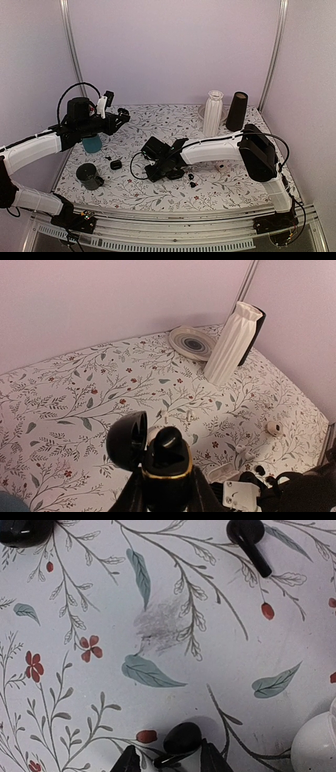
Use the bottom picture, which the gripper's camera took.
- distance camera the table at pixel [154, 626]
In inches, please.
- 4.0 inches, roughly.
- Say whether the point at [56, 705] sits closer to the lens than the point at [310, 695] does. Return a boolean.
- false
- Give me the depth of the point at [147, 745]. In inches, please.
- About 4.0 inches from the camera.
- Tell me the distance between the camera and the point at [232, 650]. In inches, please.
- I'd estimate 3.7 inches.
- What's the depth to the point at [150, 654]? In inches, please.
- 4.0 inches.
- From the camera's point of view, is the point at [101, 619] more than 9 inches away? Return a boolean.
- false
- need distance the point at [101, 619] to the point at [44, 677]
In inches, please.
- Around 2.0 inches.
- How far does the point at [44, 677] lie from the point of view of this shot? In inches, please.
- The depth is 4.5 inches.
